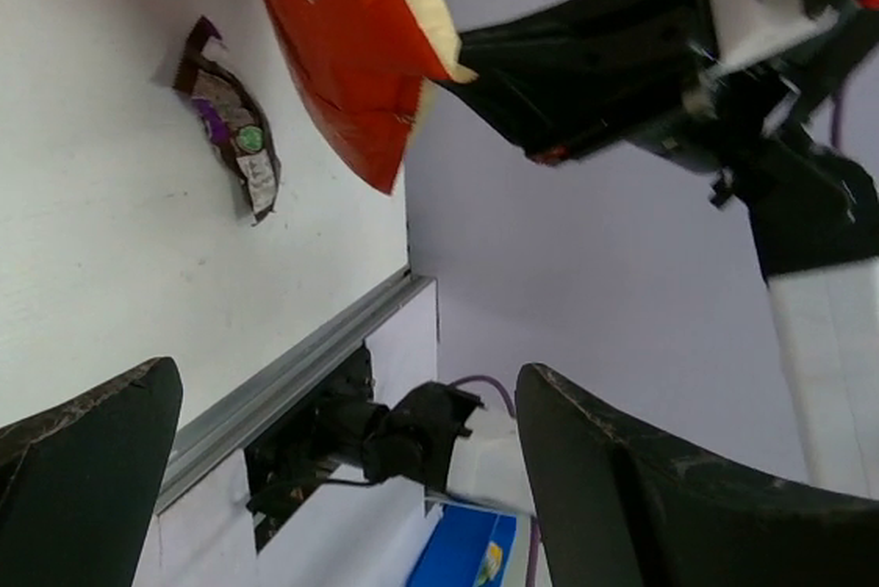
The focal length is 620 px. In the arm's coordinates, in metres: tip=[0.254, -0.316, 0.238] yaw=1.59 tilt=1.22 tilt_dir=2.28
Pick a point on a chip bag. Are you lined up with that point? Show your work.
Chip bag: pixel (363, 21)
Spot straight below the gripper: left of the picture
Offset right in the picture ~ 0.137 m
Offset up in the picture ~ 0.108 m
Picture right, in the arm's axes = (cos(yaw), sin(yaw)) = (cos(1.59), sin(1.59)) = (-0.019, 1.000)
Picture up, in the arm's axes = (-sin(yaw), cos(yaw)) = (-1.000, -0.019)
Move = offset right * picture right + offset up * picture up = 0.137 * (-0.019, 1.000) + 0.108 * (-1.000, -0.019) = (-0.111, 0.135) m
Goal = tip + move = (0.254, -0.316) + (-0.111, 0.135) = (0.143, -0.181) m
Length of the move = sqrt((-0.111)**2 + 0.135**2) = 0.175 m
Lined up (within 0.02 m)? 0.175 >= 0.02, so no
